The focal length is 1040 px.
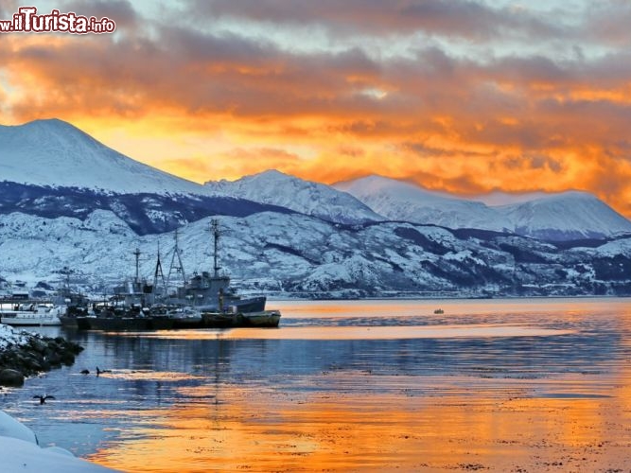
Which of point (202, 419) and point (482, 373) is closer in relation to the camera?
point (202, 419)

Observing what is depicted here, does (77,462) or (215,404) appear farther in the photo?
(215,404)

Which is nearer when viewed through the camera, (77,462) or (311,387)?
(77,462)

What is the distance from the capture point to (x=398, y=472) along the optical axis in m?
31.4

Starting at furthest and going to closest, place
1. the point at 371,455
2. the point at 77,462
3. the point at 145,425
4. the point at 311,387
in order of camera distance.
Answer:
the point at 311,387
the point at 145,425
the point at 371,455
the point at 77,462

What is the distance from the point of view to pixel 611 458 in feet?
110

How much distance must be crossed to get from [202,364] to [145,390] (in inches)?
838

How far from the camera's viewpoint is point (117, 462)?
33.1 meters

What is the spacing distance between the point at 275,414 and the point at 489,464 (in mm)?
14282

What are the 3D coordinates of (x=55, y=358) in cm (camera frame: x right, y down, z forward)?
(-1987, 929, 7898)

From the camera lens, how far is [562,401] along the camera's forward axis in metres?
48.8

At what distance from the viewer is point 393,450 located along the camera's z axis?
115ft

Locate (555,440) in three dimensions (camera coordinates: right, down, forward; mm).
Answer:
(8581, 7282, 37004)

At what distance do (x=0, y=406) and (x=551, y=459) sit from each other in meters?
25.6

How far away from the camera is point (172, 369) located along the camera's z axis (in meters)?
73.1

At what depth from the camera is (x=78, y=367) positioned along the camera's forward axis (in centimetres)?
7543

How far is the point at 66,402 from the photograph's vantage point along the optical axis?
163ft

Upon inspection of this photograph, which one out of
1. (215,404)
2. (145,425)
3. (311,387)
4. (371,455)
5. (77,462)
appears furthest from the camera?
(311,387)

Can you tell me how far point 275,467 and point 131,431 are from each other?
31.1ft

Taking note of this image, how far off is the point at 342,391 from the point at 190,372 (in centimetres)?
1830

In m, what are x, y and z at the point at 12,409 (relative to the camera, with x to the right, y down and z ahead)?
(-13.38, 7.63, 45.70)

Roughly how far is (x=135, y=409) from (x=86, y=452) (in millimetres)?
12460

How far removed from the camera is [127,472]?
101 feet
